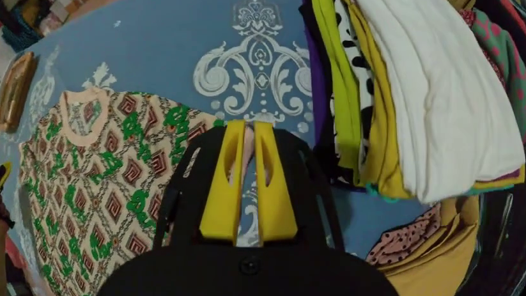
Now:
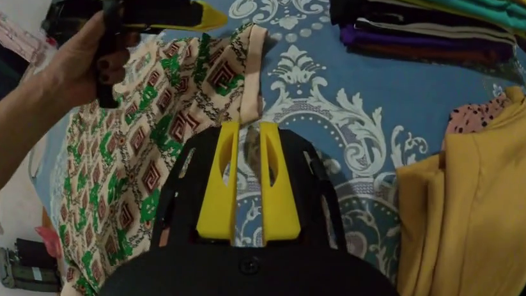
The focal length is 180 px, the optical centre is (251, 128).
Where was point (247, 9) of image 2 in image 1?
[216, 82]
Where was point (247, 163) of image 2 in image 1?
hidden
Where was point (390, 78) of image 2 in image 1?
[346, 208]
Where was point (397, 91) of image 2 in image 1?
[348, 219]
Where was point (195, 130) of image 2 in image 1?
hidden
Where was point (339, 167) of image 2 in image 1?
hidden
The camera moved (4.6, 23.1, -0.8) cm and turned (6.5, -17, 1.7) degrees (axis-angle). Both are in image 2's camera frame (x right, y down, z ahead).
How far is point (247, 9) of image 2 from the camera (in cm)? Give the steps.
Same point in image 1: (216, 82)
Lens distortion: too large to triangulate
Depth by eye ≈ 37.5 cm
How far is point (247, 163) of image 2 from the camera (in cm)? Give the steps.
Same point in image 1: hidden, so can't triangulate
Depth by eye ≈ 23.2 cm
